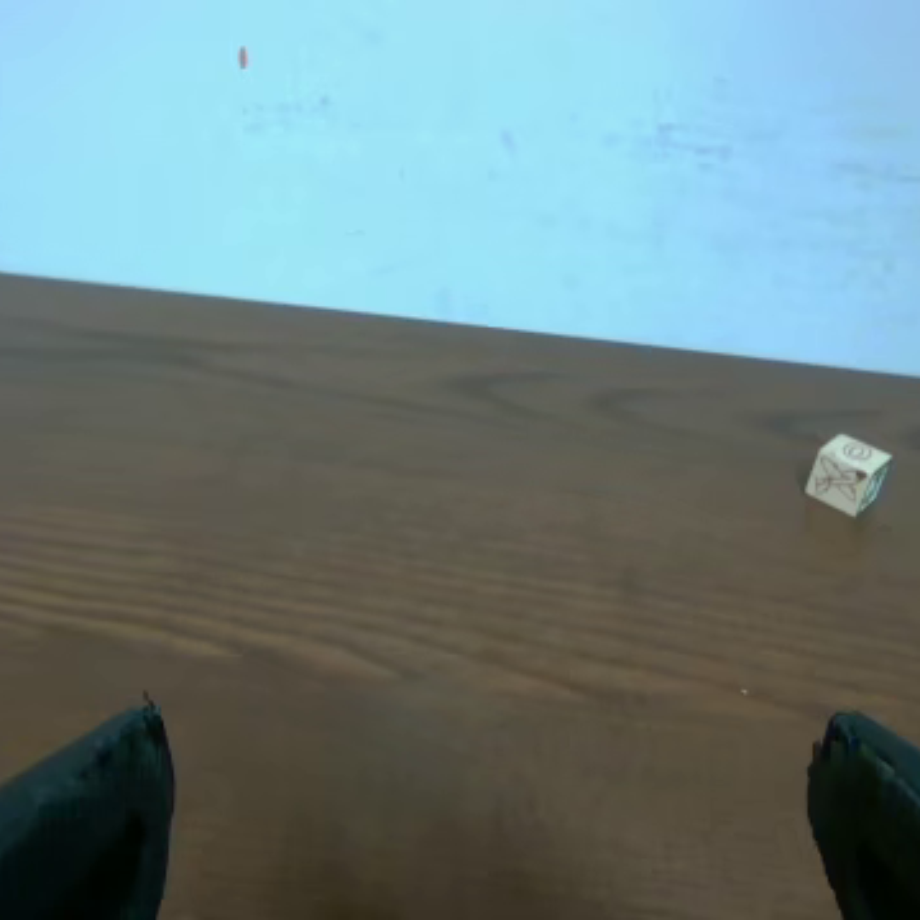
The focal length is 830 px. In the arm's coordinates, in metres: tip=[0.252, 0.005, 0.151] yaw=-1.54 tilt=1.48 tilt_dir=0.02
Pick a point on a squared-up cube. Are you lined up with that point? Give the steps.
Squared-up cube: at (849, 471)
Going straight down, the gripper lands: below the image
Offset right in the image ~ 0.204 m
Offset up in the image ~ 0.306 m
Image right, in the arm's axes = (cos(yaw), sin(yaw)) = (cos(-1.54), sin(-1.54)) = (0.031, -1.000)
Image up, in the arm's axes = (-sin(yaw), cos(yaw)) = (1.000, 0.031)
Move = offset right * image right + offset up * image up = 0.204 * (0.031, -1.000) + 0.306 * (1.000, 0.031) = (0.312, -0.195) m
New position = tip + move = (0.252, 0.005) + (0.312, -0.195) = (0.564, -0.190) m
Length of the move = sqrt(0.312**2 + (-0.195)**2) = 0.368 m
Lined up (within 0.02 m)? 0.368 >= 0.02, so no
